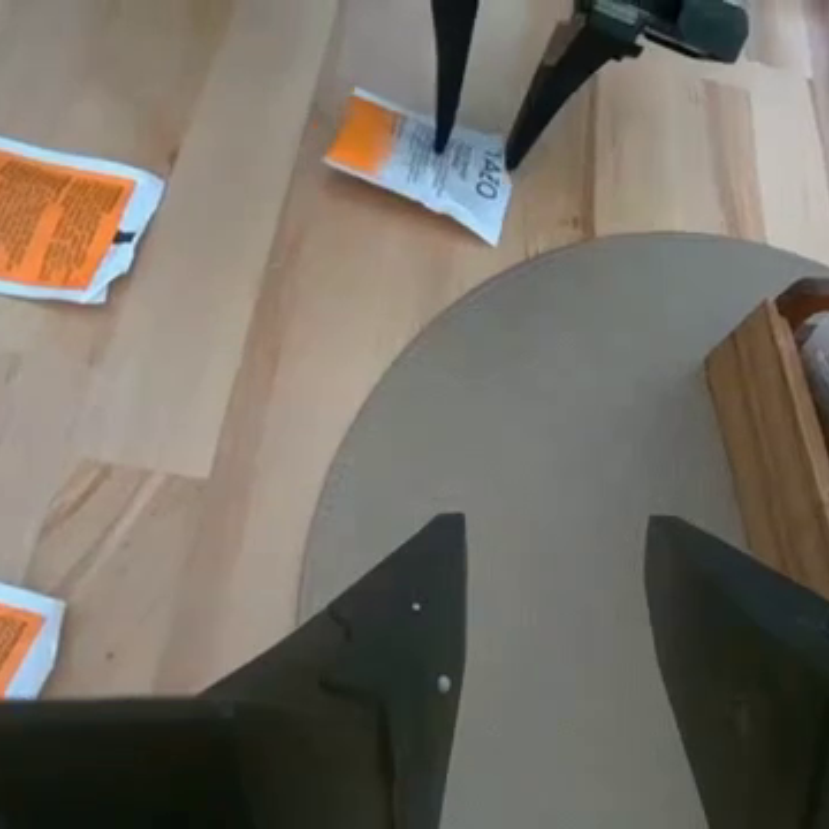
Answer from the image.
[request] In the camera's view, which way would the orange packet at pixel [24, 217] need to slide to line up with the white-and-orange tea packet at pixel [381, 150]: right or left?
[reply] right
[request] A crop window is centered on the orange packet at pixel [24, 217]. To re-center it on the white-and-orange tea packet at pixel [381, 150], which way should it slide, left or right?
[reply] right
